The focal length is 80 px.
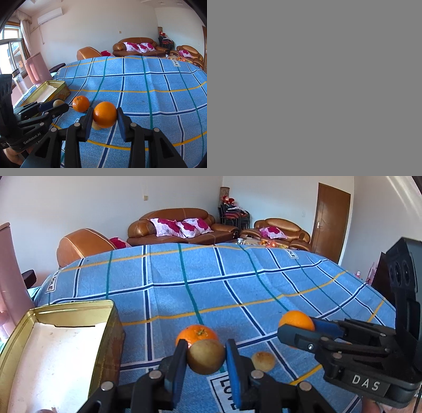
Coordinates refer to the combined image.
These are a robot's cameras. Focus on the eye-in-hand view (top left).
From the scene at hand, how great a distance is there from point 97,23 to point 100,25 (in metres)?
0.098

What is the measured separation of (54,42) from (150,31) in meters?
3.804

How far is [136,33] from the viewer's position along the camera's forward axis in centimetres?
232.8

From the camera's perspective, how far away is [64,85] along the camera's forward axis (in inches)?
9.95

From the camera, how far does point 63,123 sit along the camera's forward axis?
0.570 feet

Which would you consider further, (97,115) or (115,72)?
(115,72)

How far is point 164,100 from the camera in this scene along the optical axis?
162 millimetres

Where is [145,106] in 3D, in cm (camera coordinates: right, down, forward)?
(9.8, 4.1, 16.9)

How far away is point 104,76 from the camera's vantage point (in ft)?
0.995

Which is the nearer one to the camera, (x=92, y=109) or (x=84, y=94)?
(x=92, y=109)

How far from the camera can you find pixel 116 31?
2.143m

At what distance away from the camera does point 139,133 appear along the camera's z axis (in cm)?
6.1

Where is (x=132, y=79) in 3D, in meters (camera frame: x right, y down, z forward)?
(0.095, -0.031, 0.257)

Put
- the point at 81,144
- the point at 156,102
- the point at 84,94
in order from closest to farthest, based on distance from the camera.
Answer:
the point at 81,144 < the point at 156,102 < the point at 84,94

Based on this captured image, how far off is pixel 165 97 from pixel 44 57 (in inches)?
109.20

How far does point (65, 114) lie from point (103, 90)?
13.9cm

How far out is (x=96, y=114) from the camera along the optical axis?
0.329 ft
